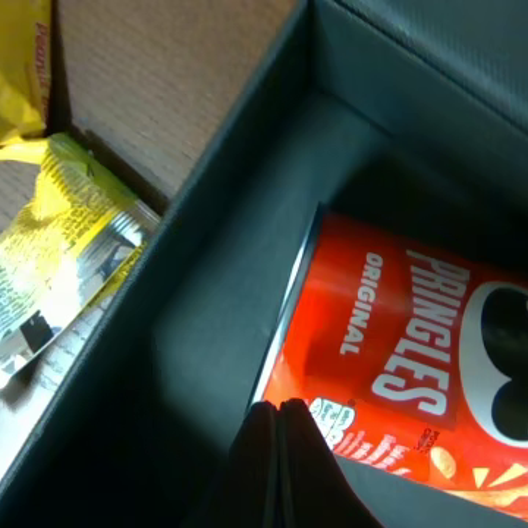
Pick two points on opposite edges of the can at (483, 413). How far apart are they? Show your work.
Physical span ≈ 5.7 cm
Edges: (465, 497), (513, 275)
Apparent span = sqrt((513 - 465)^2 + (497 - 275)^2) = 227 px
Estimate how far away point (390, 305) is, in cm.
11.2
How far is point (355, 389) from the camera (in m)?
0.110
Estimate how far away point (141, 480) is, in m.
0.197
